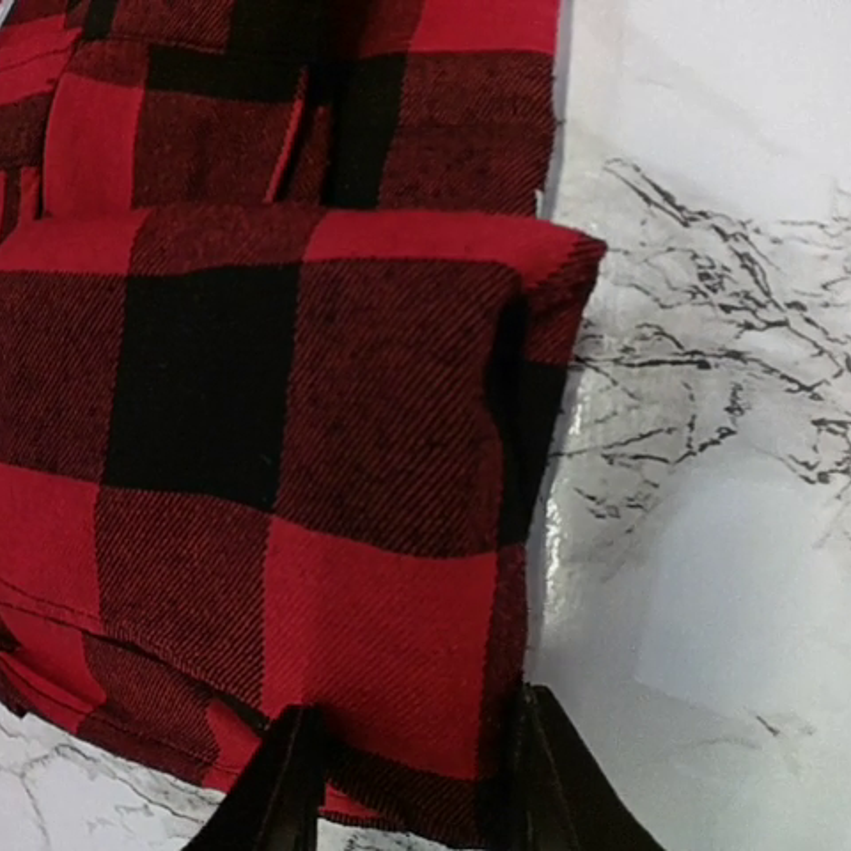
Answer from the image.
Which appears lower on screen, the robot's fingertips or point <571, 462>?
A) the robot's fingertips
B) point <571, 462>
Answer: A
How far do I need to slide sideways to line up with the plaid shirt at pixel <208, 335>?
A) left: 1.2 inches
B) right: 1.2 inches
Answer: A
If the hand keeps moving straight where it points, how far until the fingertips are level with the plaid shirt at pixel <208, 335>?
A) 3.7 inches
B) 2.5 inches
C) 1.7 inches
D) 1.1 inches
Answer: D
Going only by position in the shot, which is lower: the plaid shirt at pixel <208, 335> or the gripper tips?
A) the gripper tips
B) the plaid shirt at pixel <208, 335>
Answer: A
